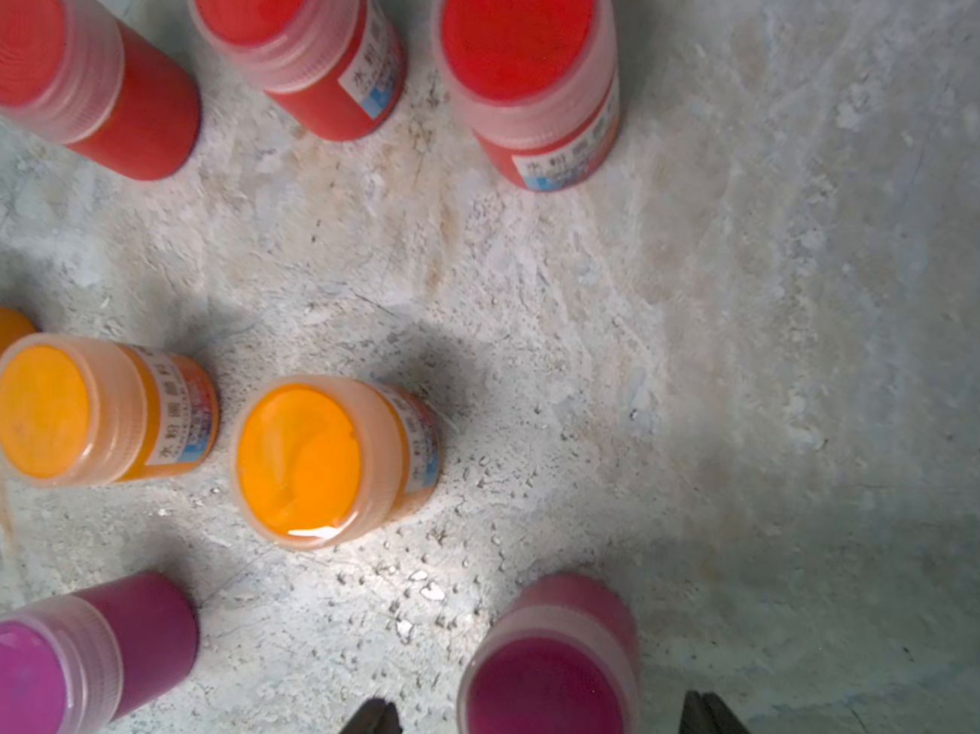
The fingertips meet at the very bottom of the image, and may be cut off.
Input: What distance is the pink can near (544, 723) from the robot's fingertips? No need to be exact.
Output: 1 cm
